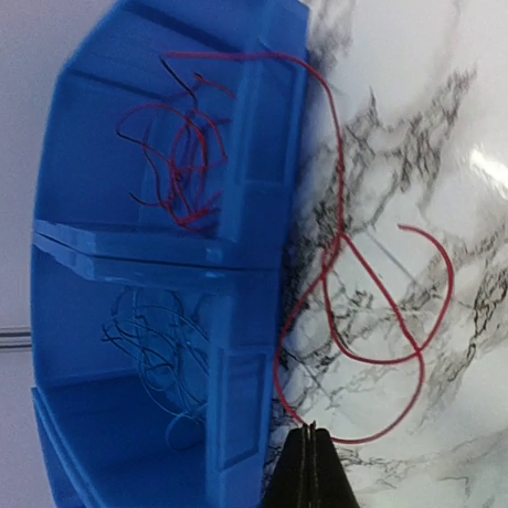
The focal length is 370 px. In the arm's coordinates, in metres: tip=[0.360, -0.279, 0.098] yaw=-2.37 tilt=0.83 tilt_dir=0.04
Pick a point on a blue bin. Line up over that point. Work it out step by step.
Blue bin: at (118, 452)
Where the gripper would land: (430, 375)
Gap right in the image ≈ -0.180 m
Gap up in the image ≈ -0.072 m
Image right, in the arm's axes = (cos(yaw), sin(yaw)) = (cos(-2.37), sin(-2.37)) = (-0.717, -0.697)
Image up, in the arm's axes = (-sin(yaw), cos(yaw)) = (0.697, -0.717)
Move = gap right × image right + gap up × image up = -0.180 × (-0.717, -0.697) + (-0.072) × (0.697, -0.717) = (0.079, 0.177) m
Goal = tip + move = (0.360, -0.279) + (0.079, 0.177) = (0.439, -0.102) m
Distance to move = √(0.079² + 0.177²) = 0.194 m
Lined up before the move (within 0.02 m)? 0.194 ≥ 0.02, so no
